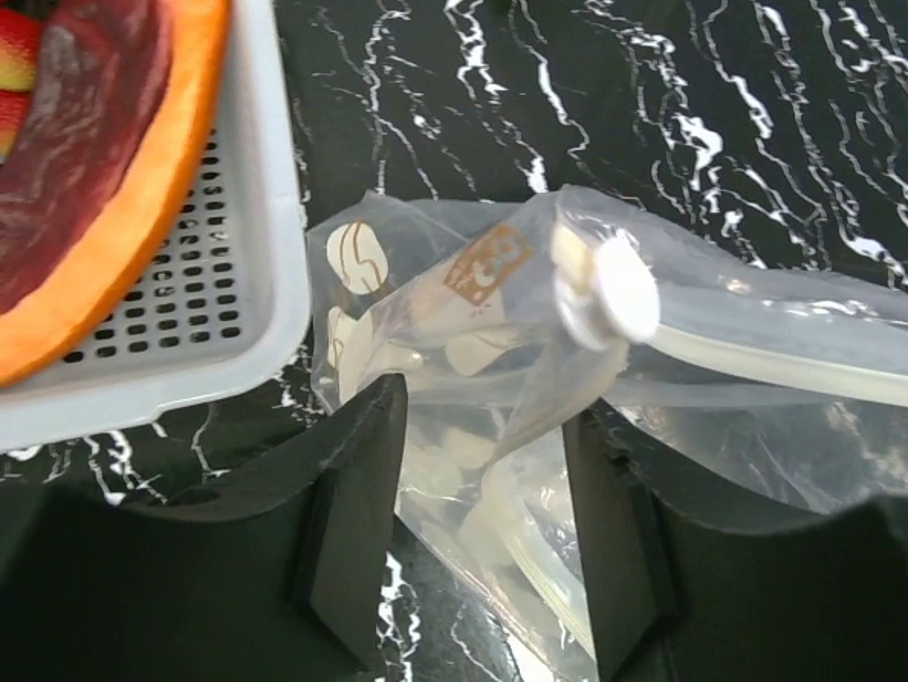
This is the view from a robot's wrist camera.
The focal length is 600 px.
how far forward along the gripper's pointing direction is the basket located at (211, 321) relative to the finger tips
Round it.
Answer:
13 cm.
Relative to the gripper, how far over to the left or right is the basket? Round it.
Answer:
Left 15 cm.
